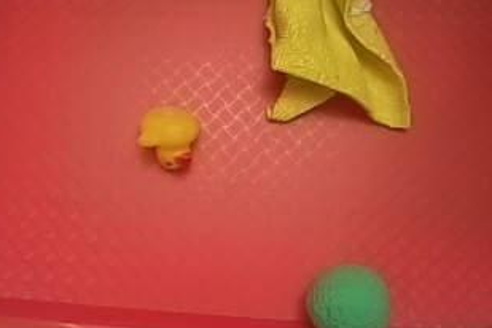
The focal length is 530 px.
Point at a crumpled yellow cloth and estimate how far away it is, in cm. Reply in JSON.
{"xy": [328, 16], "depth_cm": 28.8}
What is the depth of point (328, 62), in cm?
28.3
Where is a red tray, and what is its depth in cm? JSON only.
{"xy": [21, 301], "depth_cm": 28.9}
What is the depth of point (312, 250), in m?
0.288
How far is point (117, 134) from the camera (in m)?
0.297
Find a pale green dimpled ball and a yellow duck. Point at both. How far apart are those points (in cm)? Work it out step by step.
Pale green dimpled ball: at (351, 304), depth ≈ 25.8 cm
Yellow duck: at (169, 136), depth ≈ 28.1 cm
Gap across the image ≈ 12.4 cm
Depth gap = 28.1 - 25.8 = 2.3 cm
Distance = sqrt(gap across the image^2 + depth gap^2) = sqrt(12.4^2 + 2.3^2) = 12.6 cm
